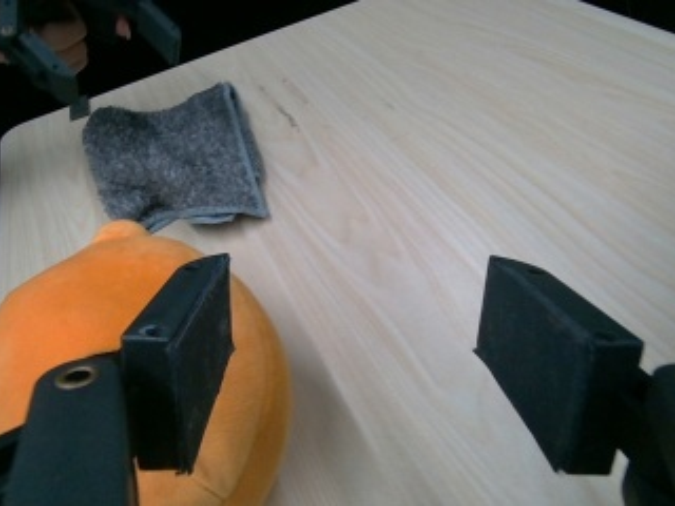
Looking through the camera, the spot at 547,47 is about 44.0 cm away.
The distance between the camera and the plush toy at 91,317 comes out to 15.0 cm.
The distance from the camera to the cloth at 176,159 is 33.0 cm.
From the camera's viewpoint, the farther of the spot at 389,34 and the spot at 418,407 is the spot at 389,34.
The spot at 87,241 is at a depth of 33.8 cm.
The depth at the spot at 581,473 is 7.5 cm.
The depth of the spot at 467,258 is 28.6 cm.
